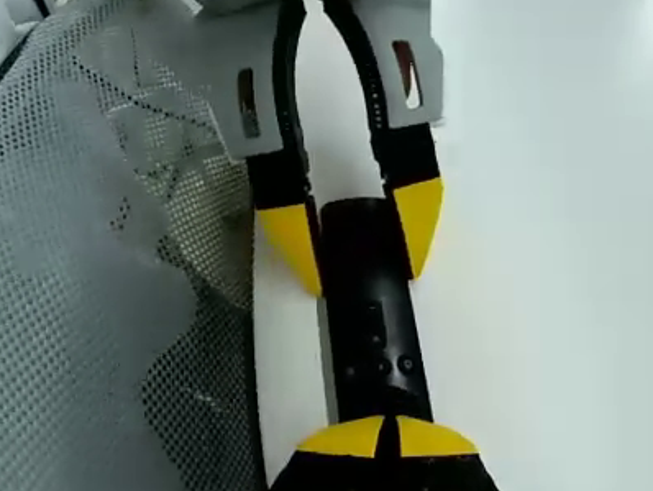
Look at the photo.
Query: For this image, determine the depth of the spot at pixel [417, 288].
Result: 0.163 meters or so.
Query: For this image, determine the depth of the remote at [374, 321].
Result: 0.148 meters or so.
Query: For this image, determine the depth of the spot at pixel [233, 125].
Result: 0.132 meters or so.
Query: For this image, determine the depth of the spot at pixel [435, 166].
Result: 0.134 meters or so.
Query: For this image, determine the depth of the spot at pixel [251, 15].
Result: 0.111 meters or so.
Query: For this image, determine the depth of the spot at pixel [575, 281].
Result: 0.147 meters or so.
